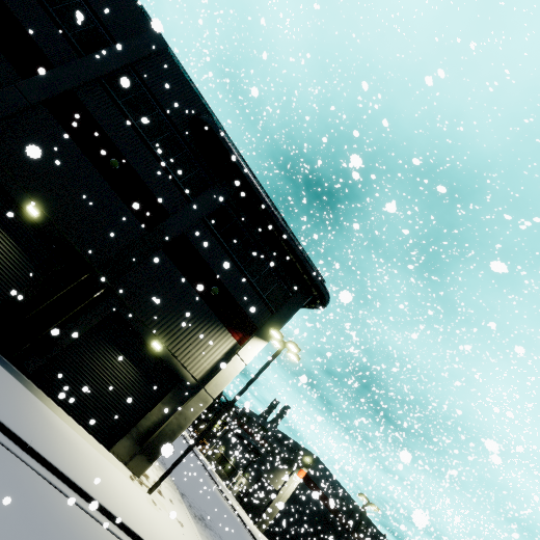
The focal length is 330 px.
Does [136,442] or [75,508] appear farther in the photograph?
[136,442]

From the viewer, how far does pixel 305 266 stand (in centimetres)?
1991

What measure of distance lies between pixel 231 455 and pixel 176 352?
1803 inches

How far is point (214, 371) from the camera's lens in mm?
18129

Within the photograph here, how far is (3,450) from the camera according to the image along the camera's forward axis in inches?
351

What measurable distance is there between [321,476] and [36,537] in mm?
44388

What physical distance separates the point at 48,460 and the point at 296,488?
132ft

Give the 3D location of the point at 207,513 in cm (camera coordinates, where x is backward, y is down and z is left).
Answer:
(-2393, 1788, 462)

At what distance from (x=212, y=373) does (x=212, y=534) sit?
1112 cm

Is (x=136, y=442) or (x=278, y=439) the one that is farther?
(x=278, y=439)

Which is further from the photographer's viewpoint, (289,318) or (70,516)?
(289,318)

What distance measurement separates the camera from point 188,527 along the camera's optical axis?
53.3 feet

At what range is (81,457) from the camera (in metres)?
12.1

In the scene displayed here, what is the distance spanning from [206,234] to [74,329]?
25.7 feet

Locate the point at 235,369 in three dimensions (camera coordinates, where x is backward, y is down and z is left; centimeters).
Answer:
(-1849, 558, 196)

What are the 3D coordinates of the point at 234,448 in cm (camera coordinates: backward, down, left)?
(-5551, 3022, 610)

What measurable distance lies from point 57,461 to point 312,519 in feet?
145

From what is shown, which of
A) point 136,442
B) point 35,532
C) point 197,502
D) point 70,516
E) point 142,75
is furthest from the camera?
point 197,502

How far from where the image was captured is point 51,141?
15.2 m

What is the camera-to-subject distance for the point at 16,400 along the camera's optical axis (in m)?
11.3

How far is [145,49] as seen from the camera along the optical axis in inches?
679

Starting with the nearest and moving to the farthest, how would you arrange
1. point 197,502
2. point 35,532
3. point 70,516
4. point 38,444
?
point 35,532, point 70,516, point 38,444, point 197,502

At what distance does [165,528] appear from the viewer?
13482 mm
